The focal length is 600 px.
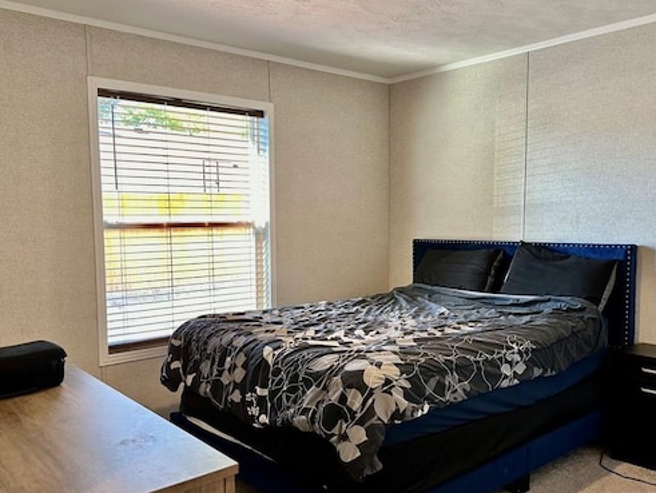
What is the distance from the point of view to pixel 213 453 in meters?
1.29

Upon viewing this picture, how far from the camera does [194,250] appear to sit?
13.1ft

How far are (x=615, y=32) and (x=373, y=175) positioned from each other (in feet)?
6.76

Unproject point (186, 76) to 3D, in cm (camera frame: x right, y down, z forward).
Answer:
(-92, -110, 392)

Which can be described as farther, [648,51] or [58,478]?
[648,51]

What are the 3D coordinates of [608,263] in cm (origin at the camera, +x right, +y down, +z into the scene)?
(169, 11, 358)

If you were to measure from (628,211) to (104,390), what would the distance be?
3174mm

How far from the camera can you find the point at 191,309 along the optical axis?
401 cm

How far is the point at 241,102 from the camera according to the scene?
4.17 meters

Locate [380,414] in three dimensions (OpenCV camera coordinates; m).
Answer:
(0.19, 0.61, 2.12)

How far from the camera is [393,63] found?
458 centimetres

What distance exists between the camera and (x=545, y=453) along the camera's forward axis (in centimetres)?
300

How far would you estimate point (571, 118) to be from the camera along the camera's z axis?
3889mm

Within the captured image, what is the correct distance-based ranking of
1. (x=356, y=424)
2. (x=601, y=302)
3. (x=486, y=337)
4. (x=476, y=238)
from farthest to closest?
(x=476, y=238), (x=601, y=302), (x=486, y=337), (x=356, y=424)

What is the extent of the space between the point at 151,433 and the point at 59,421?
11.1 inches

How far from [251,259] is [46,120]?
5.24 feet

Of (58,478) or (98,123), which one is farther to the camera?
(98,123)

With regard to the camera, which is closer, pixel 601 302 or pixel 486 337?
pixel 486 337

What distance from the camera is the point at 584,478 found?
10.1 ft

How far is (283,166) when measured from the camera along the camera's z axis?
4.42m

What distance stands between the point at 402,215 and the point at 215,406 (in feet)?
8.57

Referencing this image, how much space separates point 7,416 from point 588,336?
9.31 ft

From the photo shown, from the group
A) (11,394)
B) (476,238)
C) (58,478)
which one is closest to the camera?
(58,478)
